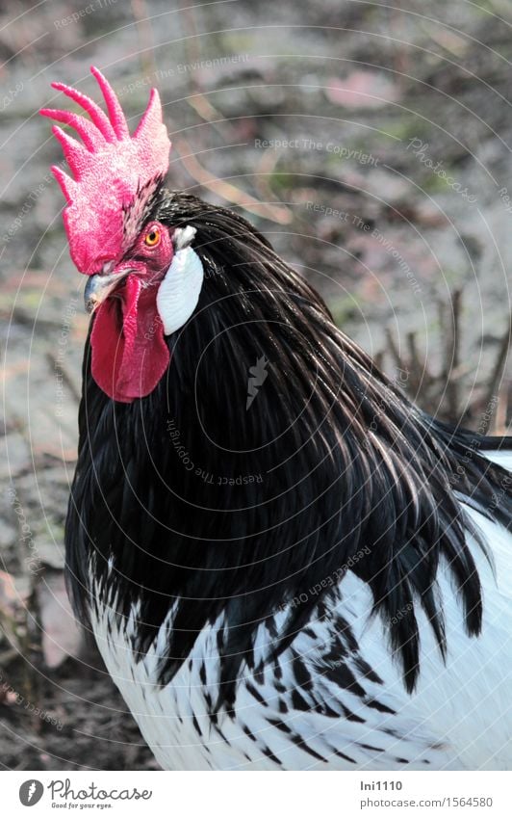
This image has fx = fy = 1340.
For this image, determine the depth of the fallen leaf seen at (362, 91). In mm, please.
About 1105 mm.
